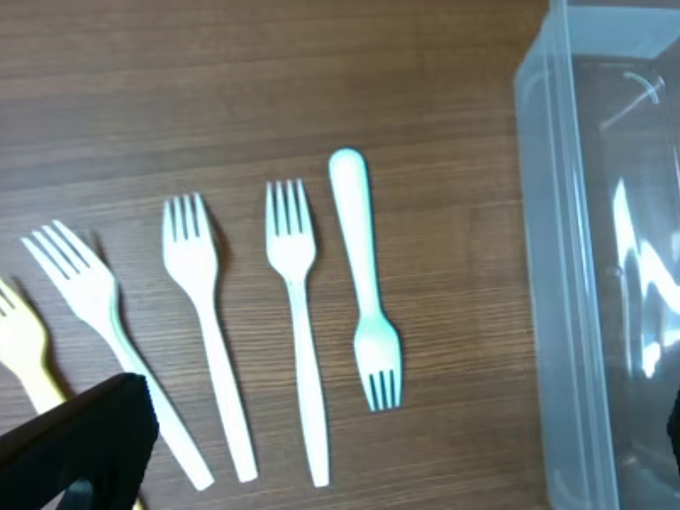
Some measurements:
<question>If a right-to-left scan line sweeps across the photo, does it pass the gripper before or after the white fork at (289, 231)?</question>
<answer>Before.</answer>
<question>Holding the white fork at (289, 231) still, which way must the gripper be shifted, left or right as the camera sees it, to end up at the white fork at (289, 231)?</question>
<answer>Left.</answer>
